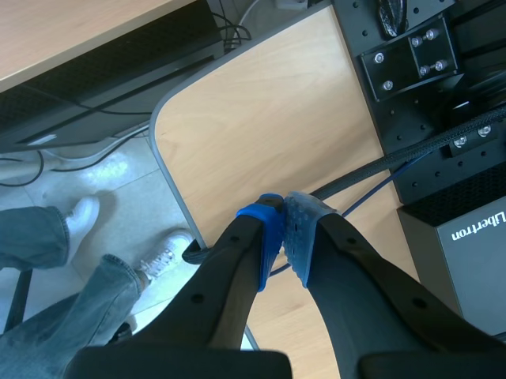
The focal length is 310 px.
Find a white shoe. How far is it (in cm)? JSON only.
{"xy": [81, 219], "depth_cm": 94.0}
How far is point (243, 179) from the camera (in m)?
0.36
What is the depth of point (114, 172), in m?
1.04
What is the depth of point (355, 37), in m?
0.33
